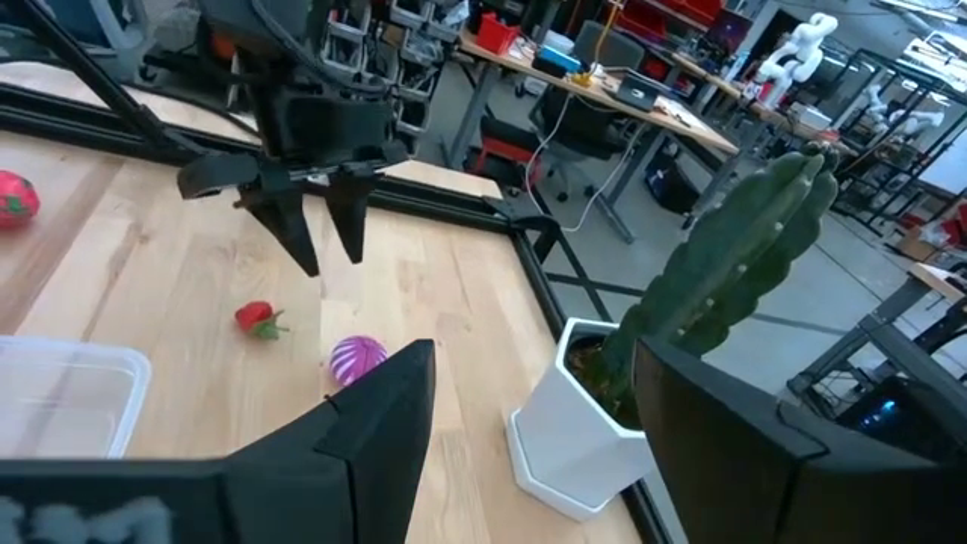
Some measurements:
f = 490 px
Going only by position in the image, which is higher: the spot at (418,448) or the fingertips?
the fingertips

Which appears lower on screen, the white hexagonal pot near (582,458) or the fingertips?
the white hexagonal pot near (582,458)

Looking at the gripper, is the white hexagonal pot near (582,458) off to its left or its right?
right

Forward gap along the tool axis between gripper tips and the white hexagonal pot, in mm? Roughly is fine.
227 mm

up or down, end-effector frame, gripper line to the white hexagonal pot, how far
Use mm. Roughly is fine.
226 mm down

